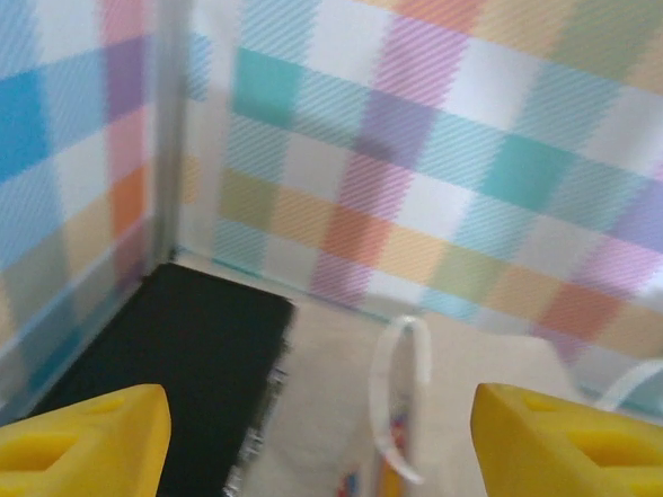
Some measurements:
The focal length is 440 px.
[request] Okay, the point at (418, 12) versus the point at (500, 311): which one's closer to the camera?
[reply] point at (418, 12)
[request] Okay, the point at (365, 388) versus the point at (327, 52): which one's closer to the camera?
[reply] point at (327, 52)
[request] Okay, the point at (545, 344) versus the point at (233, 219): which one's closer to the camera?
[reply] point at (545, 344)
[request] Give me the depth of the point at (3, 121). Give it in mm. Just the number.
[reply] 351
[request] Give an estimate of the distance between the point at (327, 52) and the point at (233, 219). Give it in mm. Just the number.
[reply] 297
